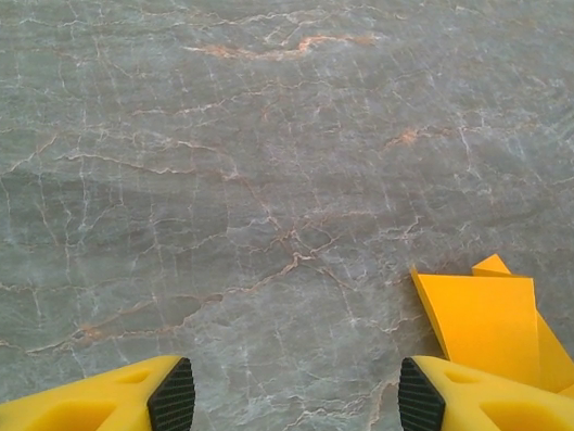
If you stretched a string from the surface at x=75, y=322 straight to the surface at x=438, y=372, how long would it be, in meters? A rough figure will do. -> Looks like 0.19 meters.
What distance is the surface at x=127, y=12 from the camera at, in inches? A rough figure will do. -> I'd estimate 12 inches.
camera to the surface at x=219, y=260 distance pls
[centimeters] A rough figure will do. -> 25 centimeters or so.
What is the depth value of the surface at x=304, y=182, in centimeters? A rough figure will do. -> Somewhere near 29 centimeters.
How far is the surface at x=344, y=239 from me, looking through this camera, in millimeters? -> Estimated at 288 millimeters.
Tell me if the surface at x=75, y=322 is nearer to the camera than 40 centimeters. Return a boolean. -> true
